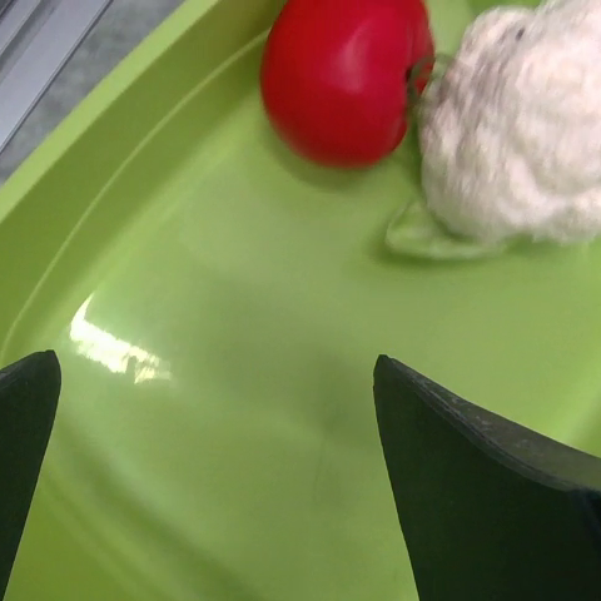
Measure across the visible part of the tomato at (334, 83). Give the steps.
Physical size ≈ 6.2 cm
Endpoints: (261, 83), (411, 83)
Size in pixels = 411 - 261 = 150 px
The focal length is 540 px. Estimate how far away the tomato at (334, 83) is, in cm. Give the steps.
Depth = focal length · physical size / size in pixels = 540 · 6.2 / 150 = 22.3 cm
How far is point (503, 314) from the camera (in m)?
0.275
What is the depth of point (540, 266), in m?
0.279
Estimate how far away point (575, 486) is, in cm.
6.4
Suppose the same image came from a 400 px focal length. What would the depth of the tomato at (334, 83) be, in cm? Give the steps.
Depth = focal length · physical size / size in pixels = 400 · 6.2 / 150 = 16.5 cm
